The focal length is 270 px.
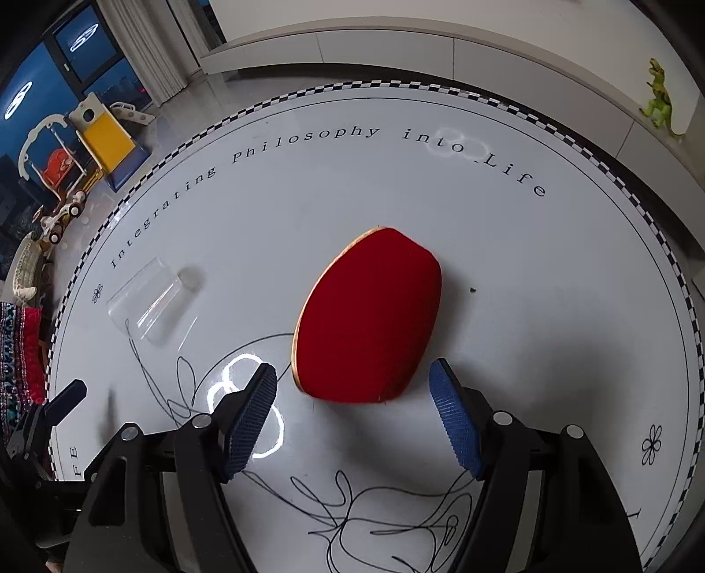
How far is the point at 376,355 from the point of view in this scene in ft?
0.35

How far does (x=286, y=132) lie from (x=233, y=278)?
0.565 feet

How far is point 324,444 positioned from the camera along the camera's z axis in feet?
0.41

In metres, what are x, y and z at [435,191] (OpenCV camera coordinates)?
(0.059, -0.076, 0.176)

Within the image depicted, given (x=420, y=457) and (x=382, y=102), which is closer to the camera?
(x=420, y=457)

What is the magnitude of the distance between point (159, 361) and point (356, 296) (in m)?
0.16

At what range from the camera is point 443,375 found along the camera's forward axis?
10.2cm

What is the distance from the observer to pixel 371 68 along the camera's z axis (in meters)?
0.93

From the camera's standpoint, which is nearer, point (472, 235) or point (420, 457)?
point (420, 457)

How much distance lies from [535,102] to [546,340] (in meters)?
0.94

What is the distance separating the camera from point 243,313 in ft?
0.53

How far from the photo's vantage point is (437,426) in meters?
0.12

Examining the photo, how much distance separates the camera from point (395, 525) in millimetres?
101

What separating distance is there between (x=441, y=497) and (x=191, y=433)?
118 mm

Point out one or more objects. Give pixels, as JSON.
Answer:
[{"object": "green dinosaur toy", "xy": [661, 99]}]

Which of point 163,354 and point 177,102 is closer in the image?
point 163,354

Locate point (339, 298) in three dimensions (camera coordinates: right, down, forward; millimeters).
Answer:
(-6, 0, 124)

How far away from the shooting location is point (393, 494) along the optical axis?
109 millimetres
